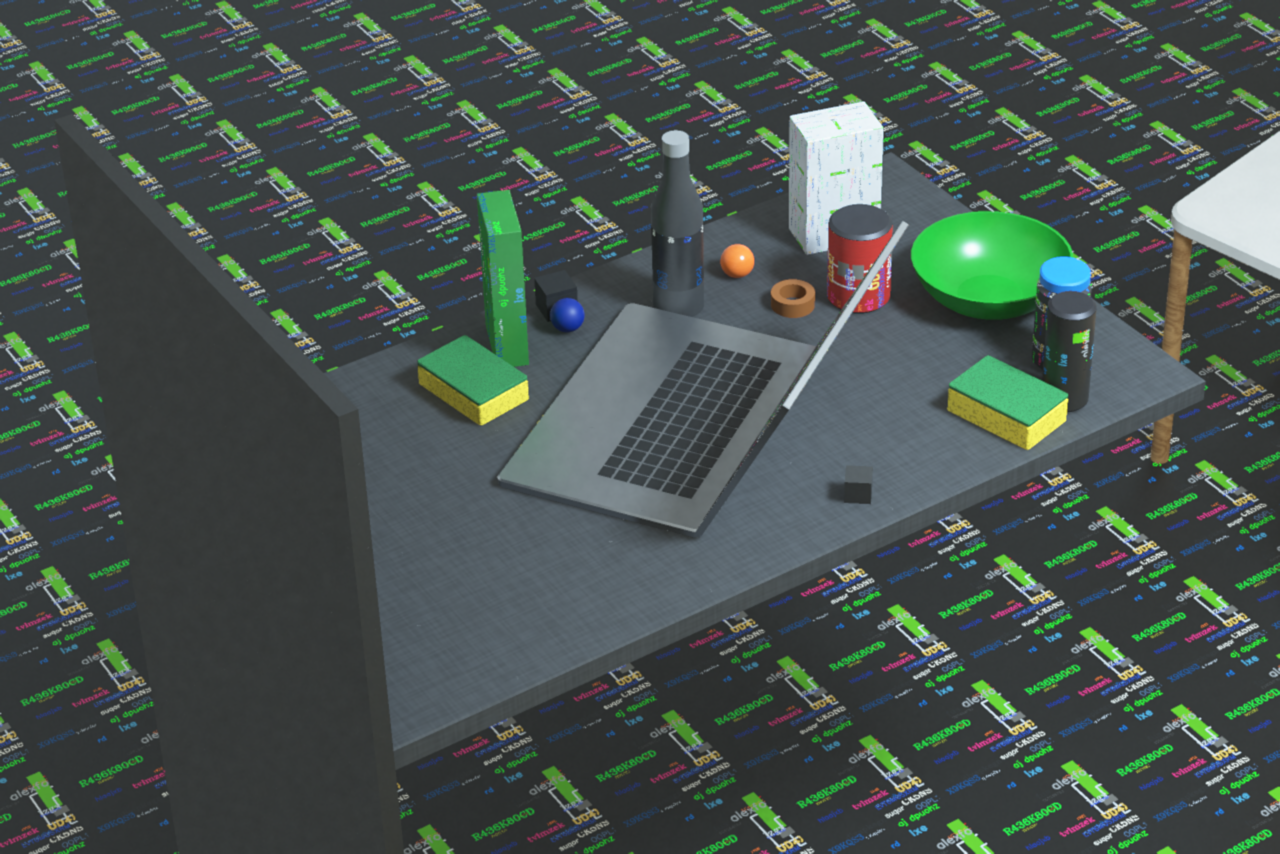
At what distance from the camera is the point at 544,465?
323.0 centimetres

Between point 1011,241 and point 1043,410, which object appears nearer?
point 1043,410

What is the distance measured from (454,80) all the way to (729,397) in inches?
94.17

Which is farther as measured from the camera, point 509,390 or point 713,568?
point 509,390

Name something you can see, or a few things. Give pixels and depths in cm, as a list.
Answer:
- bottle [677,233]: 338.5 cm

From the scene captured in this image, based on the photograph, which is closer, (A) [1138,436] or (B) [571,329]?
(B) [571,329]

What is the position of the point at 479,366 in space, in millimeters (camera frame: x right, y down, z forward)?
(-181, -68, 3339)

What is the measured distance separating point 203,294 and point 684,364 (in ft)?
2.369

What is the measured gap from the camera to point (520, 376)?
332.2 centimetres

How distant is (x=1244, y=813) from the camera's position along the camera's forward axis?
4018 mm

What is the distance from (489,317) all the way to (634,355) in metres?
0.172

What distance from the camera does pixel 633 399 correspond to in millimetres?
3320

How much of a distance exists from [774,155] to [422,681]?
2529 mm

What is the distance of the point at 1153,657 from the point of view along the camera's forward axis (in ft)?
14.007

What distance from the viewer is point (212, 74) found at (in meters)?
5.621

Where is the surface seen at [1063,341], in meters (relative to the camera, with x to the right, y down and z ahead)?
(0.463, -0.094, 3.240)

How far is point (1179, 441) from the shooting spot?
4.664 meters

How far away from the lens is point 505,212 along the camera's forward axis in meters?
3.312
